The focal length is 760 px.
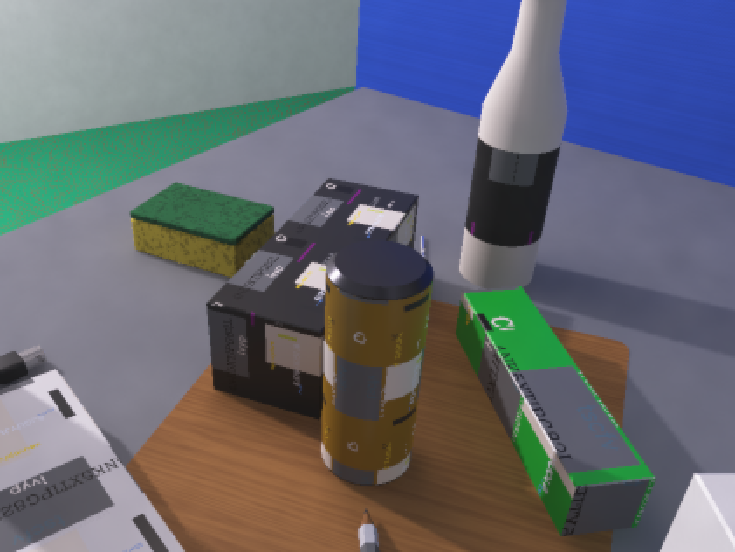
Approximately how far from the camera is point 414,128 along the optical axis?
0.90m

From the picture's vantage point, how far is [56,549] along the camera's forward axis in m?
0.34

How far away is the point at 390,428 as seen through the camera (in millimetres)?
398

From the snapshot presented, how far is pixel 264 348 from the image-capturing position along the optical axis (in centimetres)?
45.3

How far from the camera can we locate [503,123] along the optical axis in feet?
1.79

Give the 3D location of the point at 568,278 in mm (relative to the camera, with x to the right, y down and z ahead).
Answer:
(164, 4, 631)

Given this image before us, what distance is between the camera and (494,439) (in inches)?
18.22

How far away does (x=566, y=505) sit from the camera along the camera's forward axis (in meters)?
0.39

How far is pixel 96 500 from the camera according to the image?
14.35 inches

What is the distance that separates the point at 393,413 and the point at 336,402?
0.03 meters

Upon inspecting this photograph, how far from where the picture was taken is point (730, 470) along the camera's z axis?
45.2 cm

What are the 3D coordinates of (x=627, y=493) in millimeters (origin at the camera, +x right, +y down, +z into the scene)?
(135, 113, 392)

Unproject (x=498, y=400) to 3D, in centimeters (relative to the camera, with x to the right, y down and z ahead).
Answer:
(8.2, 8.0, 47.8)

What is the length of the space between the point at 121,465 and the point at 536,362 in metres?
0.25
